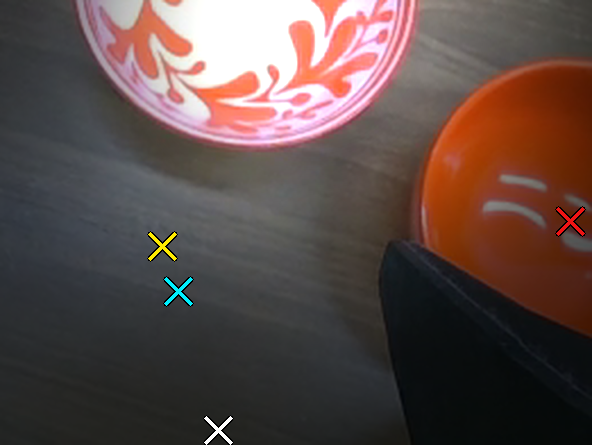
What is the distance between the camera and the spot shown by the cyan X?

From the viewpoint of this photo, the spot shown by the cyan X is 32.7 centimeters away.

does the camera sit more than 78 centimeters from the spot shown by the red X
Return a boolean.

false

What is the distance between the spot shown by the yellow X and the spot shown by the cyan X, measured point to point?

distance from the spot shown by the yellow X to the spot shown by the cyan X is roughly 1.8 centimeters

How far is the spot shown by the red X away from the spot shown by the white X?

From the spot shown by the red X to the spot shown by the white X it is 14.7 centimeters.

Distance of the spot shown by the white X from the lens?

The z-distance from the camera to the spot shown by the white X is 32.5 centimeters.

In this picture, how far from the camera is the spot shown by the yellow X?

In camera coordinates, the spot shown by the yellow X has a depth of 32.8 centimeters.

